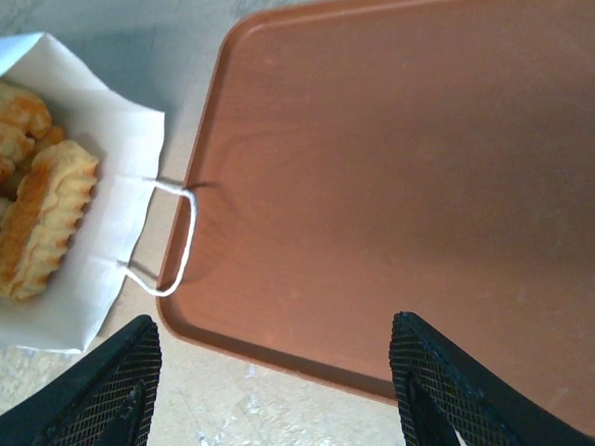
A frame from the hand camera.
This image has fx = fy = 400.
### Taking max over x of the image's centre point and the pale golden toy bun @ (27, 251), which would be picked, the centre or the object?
The centre.

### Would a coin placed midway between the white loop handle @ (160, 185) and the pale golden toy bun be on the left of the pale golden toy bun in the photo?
No.

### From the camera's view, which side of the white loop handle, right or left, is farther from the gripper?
Left.

